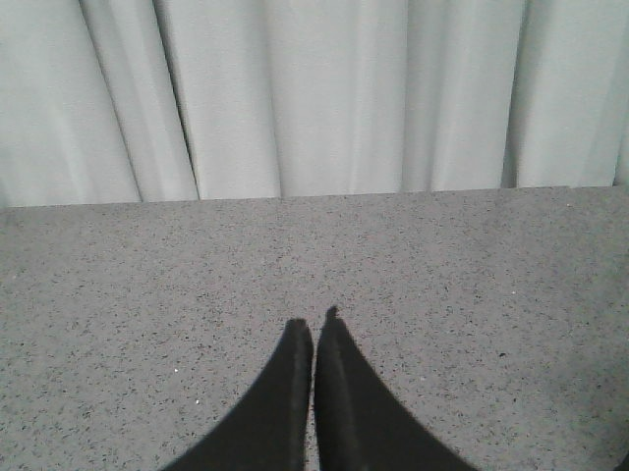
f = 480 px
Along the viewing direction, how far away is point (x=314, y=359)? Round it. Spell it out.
Eleven centimetres.
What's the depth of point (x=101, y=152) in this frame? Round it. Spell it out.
Fifty-seven centimetres.
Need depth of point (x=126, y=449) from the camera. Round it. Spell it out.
Thirty-four centimetres.
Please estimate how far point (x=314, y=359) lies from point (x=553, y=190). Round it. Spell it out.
Sixty-one centimetres.
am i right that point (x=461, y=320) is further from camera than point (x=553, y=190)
No.
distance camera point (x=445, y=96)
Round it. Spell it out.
Fifty-seven centimetres.
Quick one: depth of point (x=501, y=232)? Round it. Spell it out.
Fifty-six centimetres.
